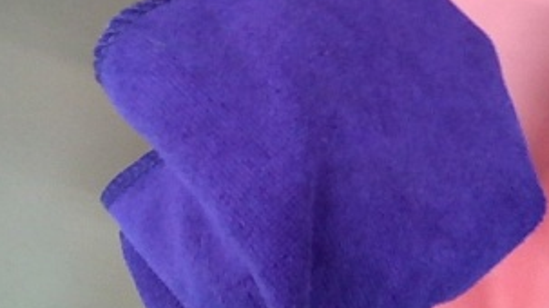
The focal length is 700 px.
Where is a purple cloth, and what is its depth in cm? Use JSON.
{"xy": [334, 178], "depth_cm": 16.9}
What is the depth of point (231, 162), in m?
0.156
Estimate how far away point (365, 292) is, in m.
0.159
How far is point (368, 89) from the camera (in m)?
0.190
